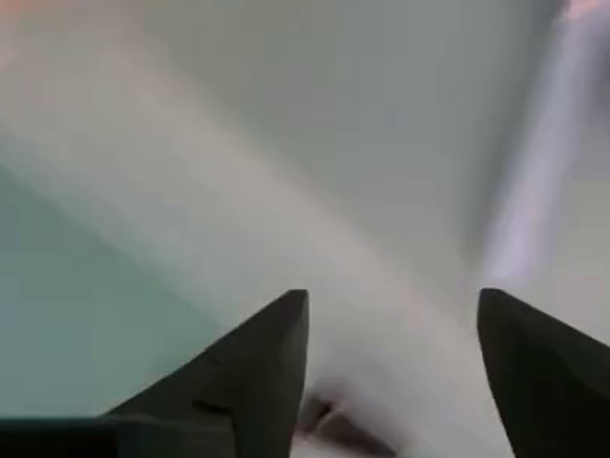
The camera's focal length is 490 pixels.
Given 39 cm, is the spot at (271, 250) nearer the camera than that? yes
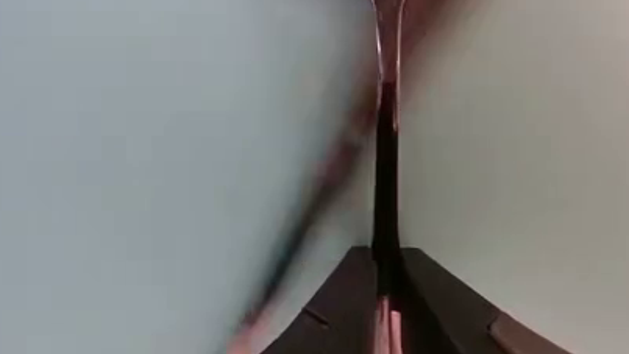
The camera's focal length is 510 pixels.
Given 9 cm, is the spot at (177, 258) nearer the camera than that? no
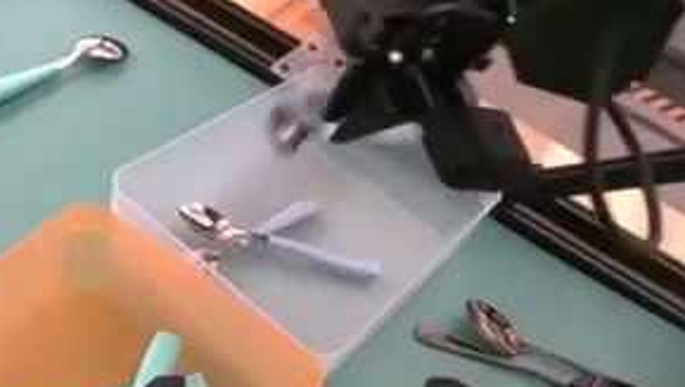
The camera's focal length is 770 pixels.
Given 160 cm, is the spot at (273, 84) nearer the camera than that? yes
